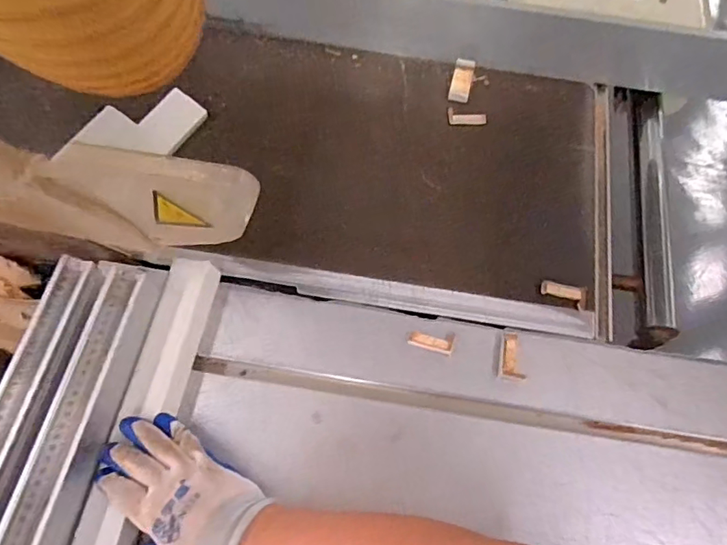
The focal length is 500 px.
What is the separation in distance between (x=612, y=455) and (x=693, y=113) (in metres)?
1.832

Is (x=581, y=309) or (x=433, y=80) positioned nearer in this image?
(x=581, y=309)

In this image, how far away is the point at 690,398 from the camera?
51.9 cm

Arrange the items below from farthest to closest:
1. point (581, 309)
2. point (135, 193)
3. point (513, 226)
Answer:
1. point (513, 226)
2. point (581, 309)
3. point (135, 193)

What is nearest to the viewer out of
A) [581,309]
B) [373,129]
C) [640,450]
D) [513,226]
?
[640,450]

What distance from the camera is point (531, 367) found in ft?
1.771

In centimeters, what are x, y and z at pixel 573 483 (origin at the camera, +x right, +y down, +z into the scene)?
(21.6, 21.7, 49.1)

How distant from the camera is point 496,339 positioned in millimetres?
545

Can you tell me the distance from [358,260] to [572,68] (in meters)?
0.427

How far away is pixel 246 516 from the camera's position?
16.85 inches

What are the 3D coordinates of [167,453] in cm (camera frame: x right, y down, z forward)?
(-17.9, 16.7, 45.9)

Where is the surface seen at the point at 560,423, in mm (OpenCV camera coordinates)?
(213, 164, 522)

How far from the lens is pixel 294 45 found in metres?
0.765

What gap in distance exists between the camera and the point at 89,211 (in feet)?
1.639

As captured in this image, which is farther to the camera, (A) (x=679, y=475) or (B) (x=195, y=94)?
(B) (x=195, y=94)

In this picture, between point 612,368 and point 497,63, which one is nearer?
point 612,368

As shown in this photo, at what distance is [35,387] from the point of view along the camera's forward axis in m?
0.473

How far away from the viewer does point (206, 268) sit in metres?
0.578

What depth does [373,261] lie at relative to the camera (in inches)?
23.60

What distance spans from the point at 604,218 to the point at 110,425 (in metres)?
0.607

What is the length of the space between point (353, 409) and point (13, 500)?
30.7 centimetres

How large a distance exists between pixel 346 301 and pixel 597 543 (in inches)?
14.14

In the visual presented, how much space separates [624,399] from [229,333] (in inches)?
17.32
